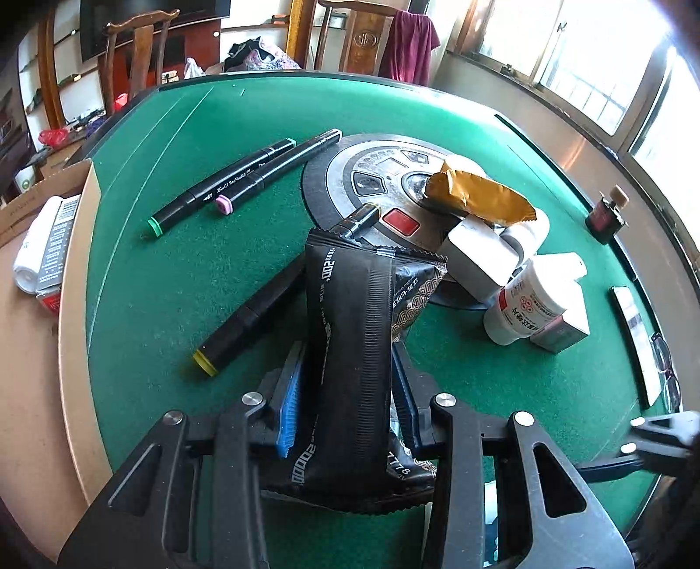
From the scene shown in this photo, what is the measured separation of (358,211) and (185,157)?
0.183m

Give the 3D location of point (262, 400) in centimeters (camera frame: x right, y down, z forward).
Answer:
(-2.7, 3.6, 7.8)

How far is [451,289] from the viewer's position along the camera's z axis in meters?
0.167

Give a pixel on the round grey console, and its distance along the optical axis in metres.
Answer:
[385,174], 0.224 metres

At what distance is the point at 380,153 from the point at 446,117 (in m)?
0.251

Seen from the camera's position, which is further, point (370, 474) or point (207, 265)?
point (207, 265)

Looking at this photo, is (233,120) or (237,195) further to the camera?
(233,120)

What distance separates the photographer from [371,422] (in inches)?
2.96

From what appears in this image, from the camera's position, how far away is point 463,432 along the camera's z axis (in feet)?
0.202

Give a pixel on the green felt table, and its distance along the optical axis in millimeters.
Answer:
(183, 272), 141 millimeters

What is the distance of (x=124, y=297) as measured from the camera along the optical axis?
0.123 meters

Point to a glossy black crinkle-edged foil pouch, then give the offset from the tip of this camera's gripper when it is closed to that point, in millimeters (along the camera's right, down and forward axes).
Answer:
(350,332), offset (1, -19, -37)

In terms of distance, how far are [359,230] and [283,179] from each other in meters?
0.087

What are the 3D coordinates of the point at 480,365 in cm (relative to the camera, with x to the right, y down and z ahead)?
(7.9, 4.7, 14.1)

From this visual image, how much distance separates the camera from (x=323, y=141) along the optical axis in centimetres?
22.4

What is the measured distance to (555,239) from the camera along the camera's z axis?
0.239 m

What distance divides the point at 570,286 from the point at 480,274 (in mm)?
59

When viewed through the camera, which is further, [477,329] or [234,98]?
[234,98]

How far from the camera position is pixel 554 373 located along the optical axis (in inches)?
5.69

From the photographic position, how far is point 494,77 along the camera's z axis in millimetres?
1072
